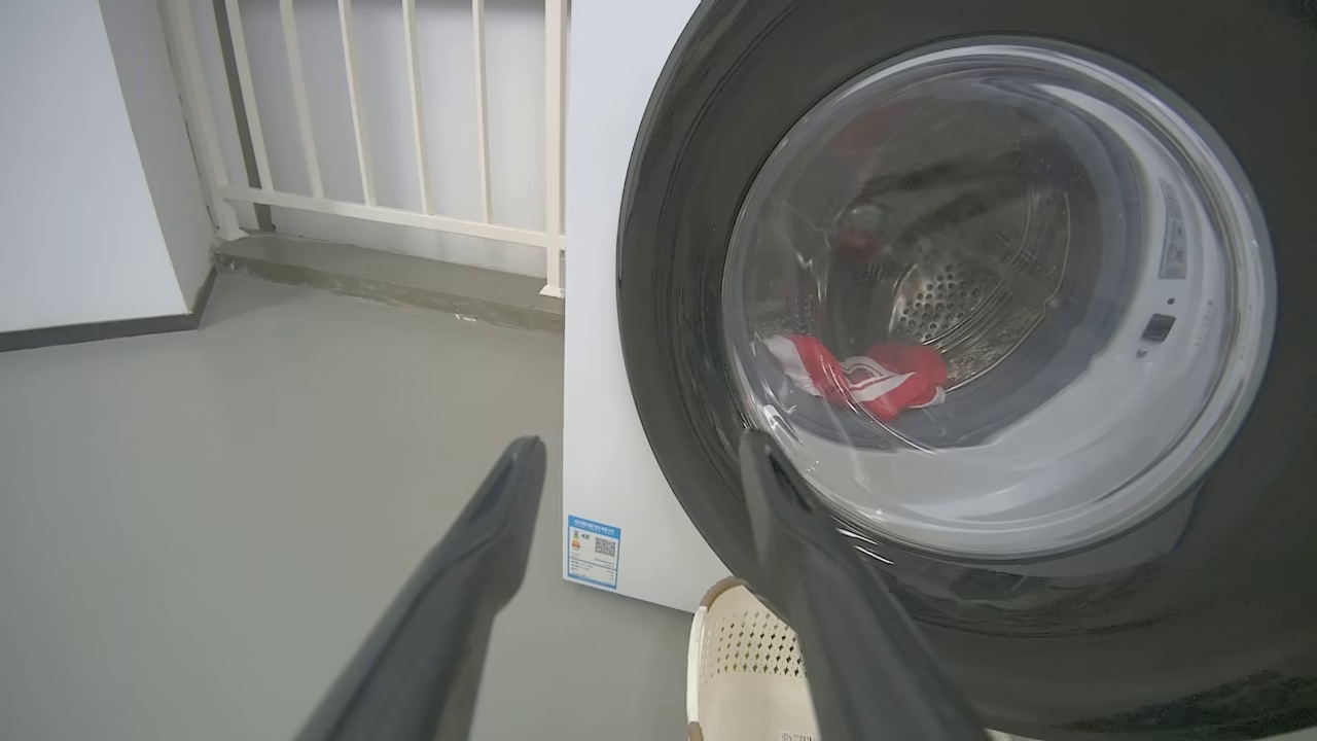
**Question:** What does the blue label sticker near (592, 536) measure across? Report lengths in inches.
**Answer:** 2.2 in wide.

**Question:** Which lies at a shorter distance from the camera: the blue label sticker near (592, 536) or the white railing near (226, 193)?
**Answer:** It's the blue label sticker.

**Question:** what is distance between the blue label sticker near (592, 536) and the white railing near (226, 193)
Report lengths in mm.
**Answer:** Close to 1293 mm.

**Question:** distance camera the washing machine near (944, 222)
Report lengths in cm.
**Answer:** It's about 38.1 cm away.

